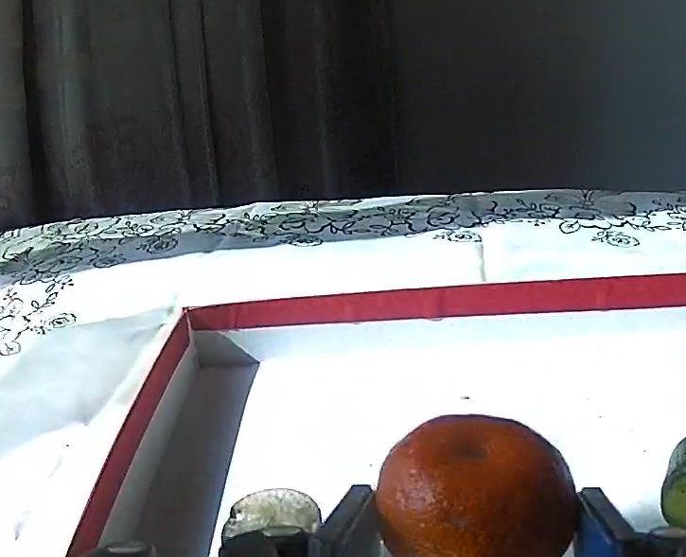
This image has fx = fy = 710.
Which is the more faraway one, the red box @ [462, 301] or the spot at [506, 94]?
The more distant is the spot at [506, 94].

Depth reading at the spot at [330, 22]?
Looks like 1.200m.

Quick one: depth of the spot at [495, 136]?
Estimated at 1.272m.

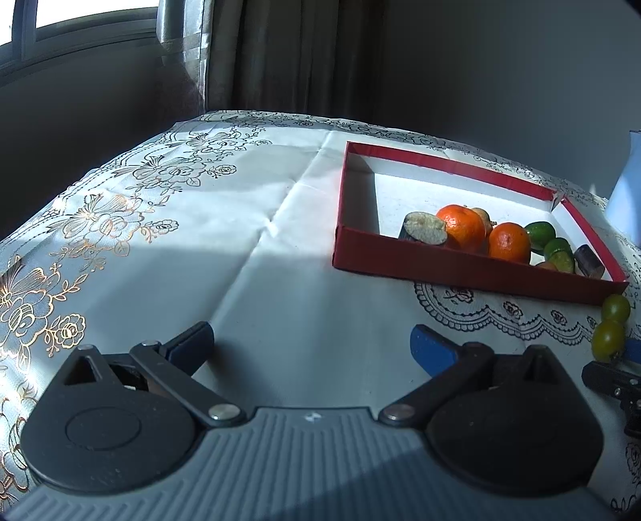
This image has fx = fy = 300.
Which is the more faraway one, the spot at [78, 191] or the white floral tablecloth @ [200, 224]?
The more distant is the spot at [78, 191].

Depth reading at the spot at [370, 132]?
Looks like 0.513m.

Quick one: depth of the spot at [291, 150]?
Estimated at 0.391m.

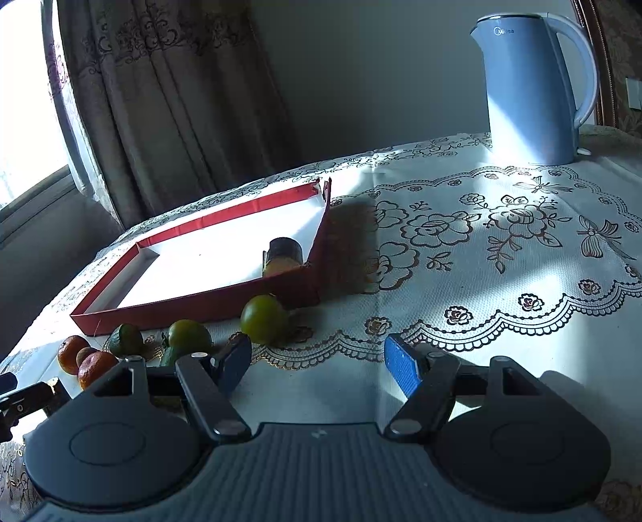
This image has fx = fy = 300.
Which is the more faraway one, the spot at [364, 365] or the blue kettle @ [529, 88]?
The more distant is the blue kettle @ [529, 88].

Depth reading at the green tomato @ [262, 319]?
Looks like 0.193m.

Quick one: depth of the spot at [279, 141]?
Estimated at 1.279m.

